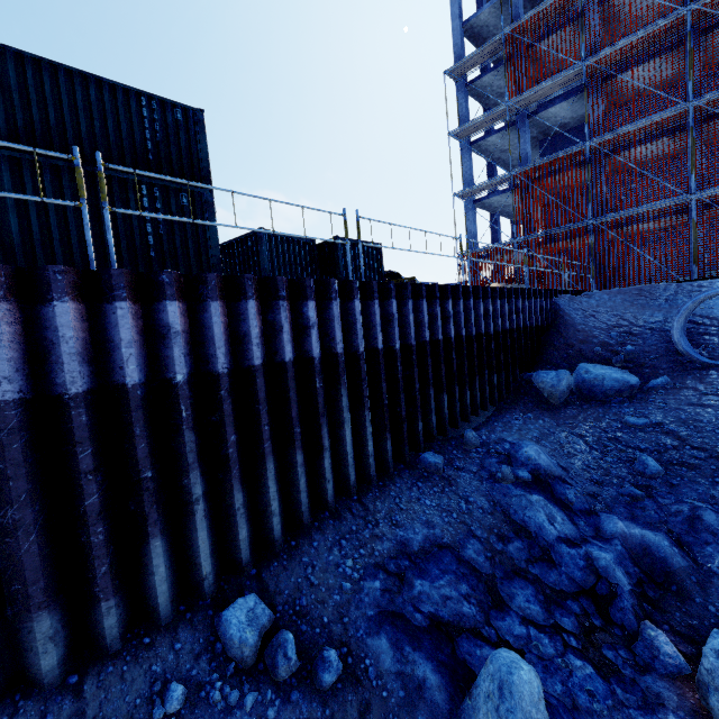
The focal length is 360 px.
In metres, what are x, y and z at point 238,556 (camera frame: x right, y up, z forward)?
(-1.59, -2.60, 4.74)

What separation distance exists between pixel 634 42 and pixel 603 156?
193 inches

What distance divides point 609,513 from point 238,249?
472 inches

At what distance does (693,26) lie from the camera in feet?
54.6

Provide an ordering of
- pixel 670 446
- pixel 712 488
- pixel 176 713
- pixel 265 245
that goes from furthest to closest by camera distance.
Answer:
pixel 265 245 > pixel 670 446 > pixel 712 488 > pixel 176 713

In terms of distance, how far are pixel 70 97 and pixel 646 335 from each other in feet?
54.8

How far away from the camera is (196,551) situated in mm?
4371

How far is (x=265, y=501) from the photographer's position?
505 centimetres

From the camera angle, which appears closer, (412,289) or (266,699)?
(266,699)

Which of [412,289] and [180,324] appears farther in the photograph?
[412,289]

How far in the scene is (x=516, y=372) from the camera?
1088cm

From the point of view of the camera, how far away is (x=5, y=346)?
3229 millimetres

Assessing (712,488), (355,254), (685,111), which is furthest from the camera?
(685,111)

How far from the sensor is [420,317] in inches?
300

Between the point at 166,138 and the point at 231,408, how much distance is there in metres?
7.97

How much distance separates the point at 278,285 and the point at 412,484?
4.26 meters

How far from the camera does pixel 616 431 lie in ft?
27.1

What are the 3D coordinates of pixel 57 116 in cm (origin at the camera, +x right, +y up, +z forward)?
(-626, 505, 746)

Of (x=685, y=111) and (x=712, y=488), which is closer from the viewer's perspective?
(x=712, y=488)

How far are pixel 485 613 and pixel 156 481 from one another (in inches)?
180

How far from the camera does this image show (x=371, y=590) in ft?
15.8

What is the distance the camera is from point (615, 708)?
3955 millimetres

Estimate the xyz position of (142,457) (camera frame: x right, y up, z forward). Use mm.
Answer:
(-2393, -1082, 3957)
